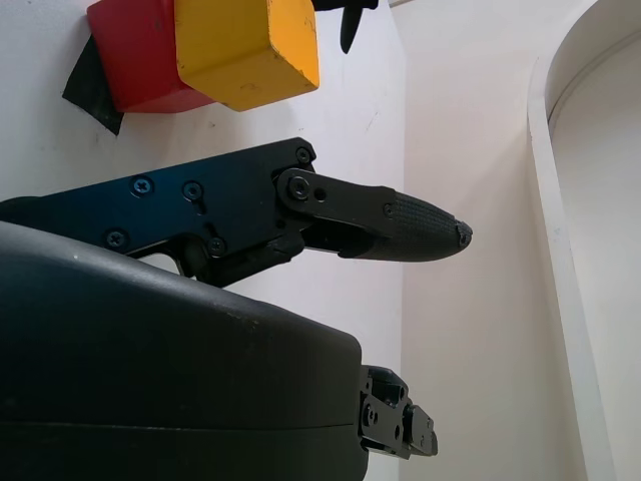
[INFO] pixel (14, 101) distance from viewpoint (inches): 6.2
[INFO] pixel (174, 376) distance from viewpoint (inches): 2.4
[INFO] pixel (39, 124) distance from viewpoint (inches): 6.5
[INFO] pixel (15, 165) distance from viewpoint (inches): 6.1
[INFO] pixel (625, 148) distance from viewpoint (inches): 25.8
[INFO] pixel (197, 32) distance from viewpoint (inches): 6.5
